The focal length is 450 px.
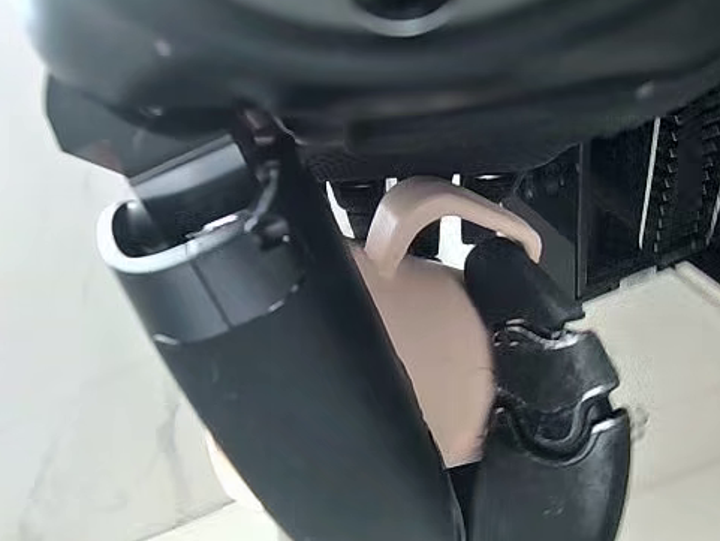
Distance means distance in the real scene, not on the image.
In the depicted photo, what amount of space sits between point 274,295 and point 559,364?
93 mm

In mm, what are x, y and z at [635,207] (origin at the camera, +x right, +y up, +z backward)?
(341, 77, -562)

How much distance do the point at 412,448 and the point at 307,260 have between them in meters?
0.04

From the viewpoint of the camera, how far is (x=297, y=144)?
6.3 centimetres

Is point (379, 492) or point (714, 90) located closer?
point (379, 492)

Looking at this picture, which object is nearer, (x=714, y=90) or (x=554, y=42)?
(x=554, y=42)

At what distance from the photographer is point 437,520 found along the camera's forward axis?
79 millimetres

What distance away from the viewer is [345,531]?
74 millimetres

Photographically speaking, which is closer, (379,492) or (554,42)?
(554,42)

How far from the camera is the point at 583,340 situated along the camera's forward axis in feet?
0.40

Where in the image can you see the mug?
(427,360)

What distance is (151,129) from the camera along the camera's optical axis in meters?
0.06

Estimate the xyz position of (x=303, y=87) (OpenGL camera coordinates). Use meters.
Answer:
(-0.006, 0.019, -0.050)

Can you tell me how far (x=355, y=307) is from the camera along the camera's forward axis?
0.07m

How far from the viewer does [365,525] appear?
74 mm

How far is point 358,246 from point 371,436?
0.216 ft

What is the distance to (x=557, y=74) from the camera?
0.162ft

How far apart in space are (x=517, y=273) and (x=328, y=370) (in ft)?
0.28
